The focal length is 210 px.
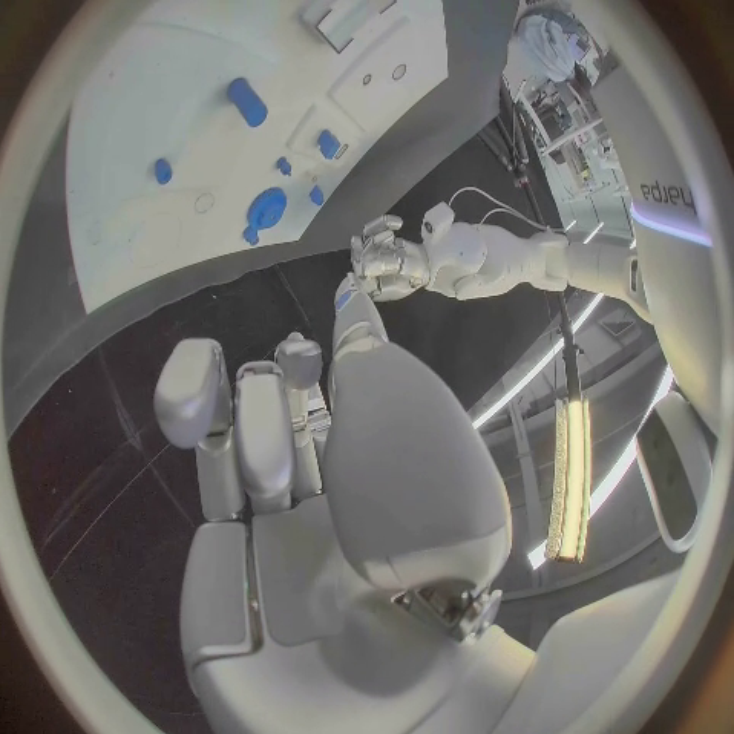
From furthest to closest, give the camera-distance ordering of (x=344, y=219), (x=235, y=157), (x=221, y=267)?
(x=344, y=219), (x=221, y=267), (x=235, y=157)

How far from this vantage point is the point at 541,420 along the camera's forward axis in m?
2.25

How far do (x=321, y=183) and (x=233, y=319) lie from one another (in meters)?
0.67

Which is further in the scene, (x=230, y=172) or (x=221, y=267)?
(x=221, y=267)

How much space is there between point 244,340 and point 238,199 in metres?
0.69

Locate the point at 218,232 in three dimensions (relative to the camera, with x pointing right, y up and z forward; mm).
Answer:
(-193, 142, 207)

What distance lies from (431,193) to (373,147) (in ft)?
1.53

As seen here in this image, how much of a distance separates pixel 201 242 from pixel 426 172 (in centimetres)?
68.4

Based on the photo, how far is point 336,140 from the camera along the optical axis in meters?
0.19

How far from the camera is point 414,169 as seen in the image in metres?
0.49

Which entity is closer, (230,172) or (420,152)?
(230,172)

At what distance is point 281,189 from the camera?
0.770 ft

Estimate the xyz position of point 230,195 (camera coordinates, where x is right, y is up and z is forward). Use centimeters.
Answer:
(-15.6, 16.0, 17.6)

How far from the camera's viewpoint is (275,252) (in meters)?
0.39

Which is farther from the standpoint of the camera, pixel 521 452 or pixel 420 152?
pixel 521 452

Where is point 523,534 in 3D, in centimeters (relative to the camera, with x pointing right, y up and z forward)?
(188.6, -159.2, 176.6)

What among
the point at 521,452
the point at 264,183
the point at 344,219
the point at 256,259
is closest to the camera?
the point at 264,183

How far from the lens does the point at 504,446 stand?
251.5cm

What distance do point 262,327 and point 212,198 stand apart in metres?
0.75

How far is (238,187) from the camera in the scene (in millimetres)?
177

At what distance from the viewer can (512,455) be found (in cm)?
240.0

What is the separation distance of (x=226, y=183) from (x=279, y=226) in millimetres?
166

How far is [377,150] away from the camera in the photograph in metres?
0.31
